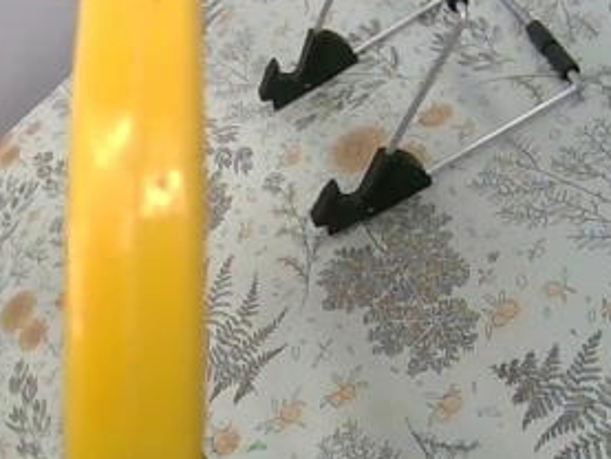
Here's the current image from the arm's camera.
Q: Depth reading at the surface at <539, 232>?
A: about 0.502 metres
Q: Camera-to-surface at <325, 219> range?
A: about 0.562 metres
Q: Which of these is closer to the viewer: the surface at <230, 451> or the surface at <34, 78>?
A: the surface at <230, 451>
